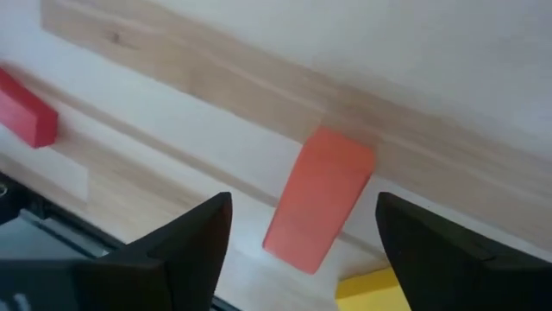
Prompt: If I put my fingers on the right side of the red block at pixel x=28, y=117, from the camera's view, are they between the red block at pixel x=28, y=117 and the orange block at pixel x=332, y=171?
Response: Yes.

Prompt: In a camera coordinate system whose z axis points into the scene, would the red block at pixel x=28, y=117 sit at a lower z than the orange block at pixel x=332, y=171?
Response: No.

Prompt: A time-of-flight sensor at the camera times light round trips. Which gives the longer round trip: the red block at pixel x=28, y=117 or the orange block at pixel x=332, y=171?
Response: The red block.

Prompt: Sweeping across the picture rightward, which of the yellow block at pixel x=371, y=292 or the red block at pixel x=28, y=117 gets touched first?
Response: The red block.

Prompt: If only the right half of the picture were kept, would the yellow block at pixel x=371, y=292 be cropped out?
Response: No.

